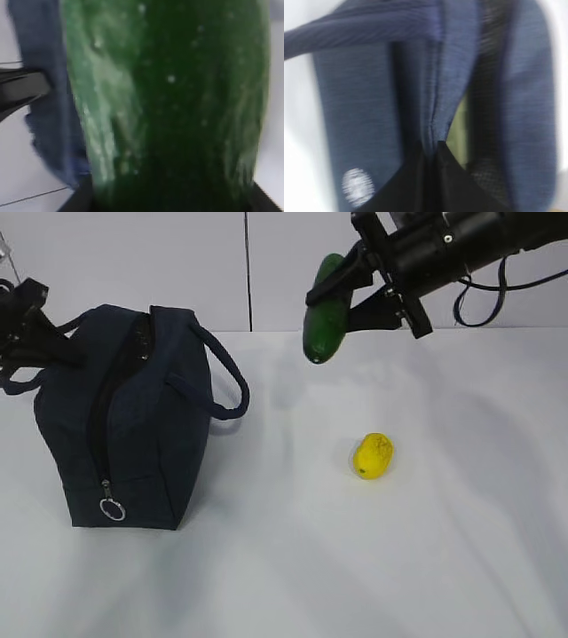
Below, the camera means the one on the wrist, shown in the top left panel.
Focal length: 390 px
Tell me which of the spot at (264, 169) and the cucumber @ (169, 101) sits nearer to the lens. The cucumber @ (169, 101), it seems.
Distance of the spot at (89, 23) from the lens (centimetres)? About 7.6 cm from the camera.
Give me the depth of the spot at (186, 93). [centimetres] Roughly 7.6 cm.
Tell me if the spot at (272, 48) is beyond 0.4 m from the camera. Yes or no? no
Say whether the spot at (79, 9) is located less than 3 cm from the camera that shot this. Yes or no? no
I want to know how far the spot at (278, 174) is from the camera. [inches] Looks like 13.8 in.
